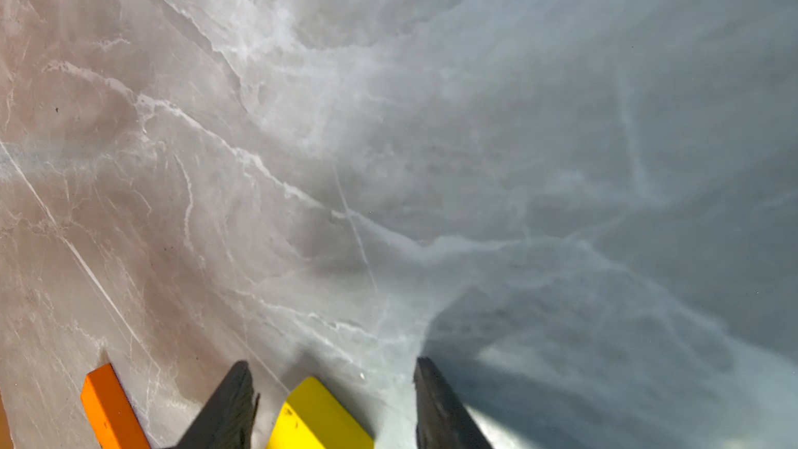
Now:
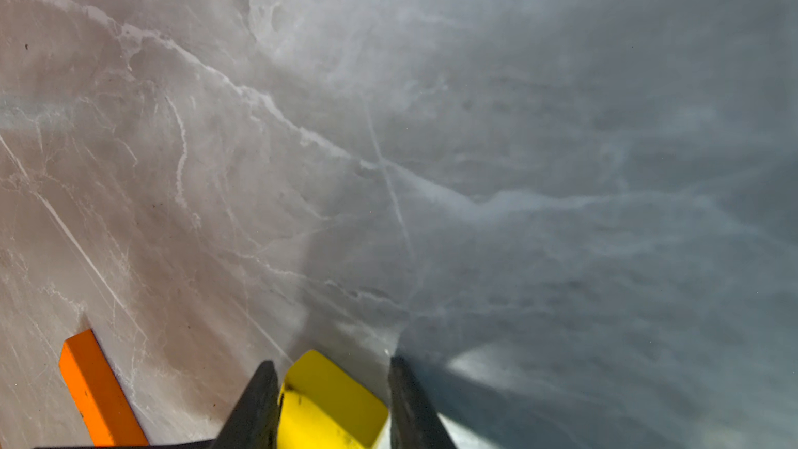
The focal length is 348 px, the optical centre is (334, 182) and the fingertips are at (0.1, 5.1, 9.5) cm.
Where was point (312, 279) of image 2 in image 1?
[298, 312]
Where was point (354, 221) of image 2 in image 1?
[329, 261]
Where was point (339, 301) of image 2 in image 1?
[322, 332]
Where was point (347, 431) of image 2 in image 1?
out of view
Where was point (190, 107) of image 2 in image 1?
[195, 164]
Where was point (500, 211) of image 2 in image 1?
[440, 253]
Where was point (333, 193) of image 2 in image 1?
[312, 238]
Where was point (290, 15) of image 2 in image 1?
[272, 92]
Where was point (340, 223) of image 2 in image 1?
[318, 263]
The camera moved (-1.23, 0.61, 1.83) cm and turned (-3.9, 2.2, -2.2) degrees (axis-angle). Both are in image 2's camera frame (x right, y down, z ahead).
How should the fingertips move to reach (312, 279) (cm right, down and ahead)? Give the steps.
In image 1: (298, 312)
Lens distortion: small
Corrected for the turn = (298, 312) rotated by (3.9, -2.2, 2.2) degrees = (281, 285)
Disparity in x = 281 − 312 = -31 px
Pixels from centre = 281 − 334 = -53 px
Depth = (focal length × move right − pixels from centre × move ahead) / disparity = (348 × (-1.23) − (-53) × 1.83) / (-31) = (-428.04 − (-96.99)) / (-31) = -331.05 / (-31) = 10.7 cm
Right of the camera ≈ -0.7 cm
Down from the camera ≈ 2.8 cm
From the fingertips = (right, down, depth) − fingertips = (-0.7, 2.8, 10.7) − (0.1, 5.1, 9.5) = (-0.8, -2.3, 1.2) cm
Between the fingers? no
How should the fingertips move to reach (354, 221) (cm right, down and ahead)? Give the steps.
In image 1: (329, 261)
Lens distortion: small
Corrected for the turn = (329, 261) rotated by (3.9, -2.2, 2.2) degrees = (313, 236)
Disparity in x = 313 − 354 = -41 px
Pixels from centre = 313 − 334 = -21 px
Depth = (focal length × move right − pixels from centre × move ahead) / disparity = (348 × (-1.23) − (-21) × 1.83) / (-41) = (-428.04 − (-38.43)) / (-41) = -389.61 / (-41) = 9.5 cm
Right of the camera = (x − centre x) × depth / focal length = (354 − 334) × 9.5 / 348 = 0.5 cm
Down from the camera = (y − centre y) × depth / focal length = (221 − 182) × 9.5 / 348 = 1.1 cm
From the fingertips = (right, down, depth) − fingertips = (0.5, 1.1, 9.5) − (0.1, 5.1, 9.5) = (0.4, -4.0, 0.0) cm
Between the fingers? no
